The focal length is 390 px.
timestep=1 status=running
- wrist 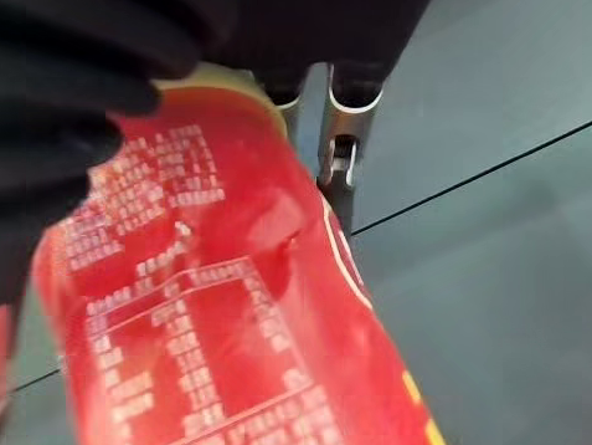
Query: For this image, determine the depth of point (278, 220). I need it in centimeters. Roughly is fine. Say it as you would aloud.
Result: eight centimetres
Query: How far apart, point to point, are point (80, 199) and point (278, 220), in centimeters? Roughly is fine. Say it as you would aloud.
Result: four centimetres
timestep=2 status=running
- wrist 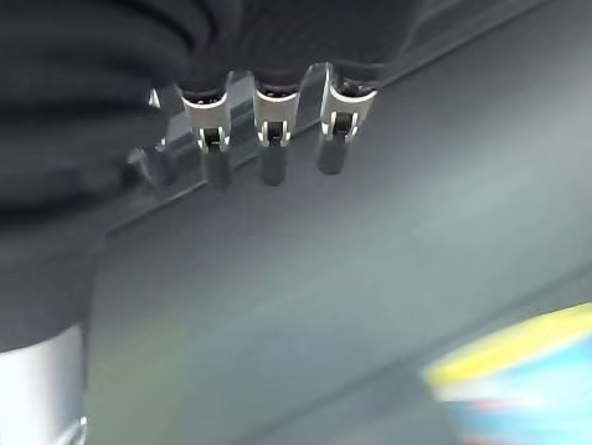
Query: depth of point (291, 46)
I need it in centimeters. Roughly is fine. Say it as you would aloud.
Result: eight centimetres
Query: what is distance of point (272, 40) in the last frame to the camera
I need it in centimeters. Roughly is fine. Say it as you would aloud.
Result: eight centimetres
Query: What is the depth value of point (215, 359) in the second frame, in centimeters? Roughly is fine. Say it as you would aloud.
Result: forty centimetres
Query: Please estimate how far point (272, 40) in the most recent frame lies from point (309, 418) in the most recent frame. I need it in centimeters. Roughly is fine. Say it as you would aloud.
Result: thirty-eight centimetres
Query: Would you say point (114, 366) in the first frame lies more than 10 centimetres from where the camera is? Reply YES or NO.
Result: NO
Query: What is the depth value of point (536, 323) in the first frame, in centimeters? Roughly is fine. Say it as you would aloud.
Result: twenty-eight centimetres
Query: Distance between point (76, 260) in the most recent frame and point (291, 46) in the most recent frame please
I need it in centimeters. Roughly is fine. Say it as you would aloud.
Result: seven centimetres
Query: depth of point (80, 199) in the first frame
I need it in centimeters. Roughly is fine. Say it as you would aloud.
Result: six centimetres
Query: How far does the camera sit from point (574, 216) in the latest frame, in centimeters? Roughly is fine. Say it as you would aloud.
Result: forty-six centimetres
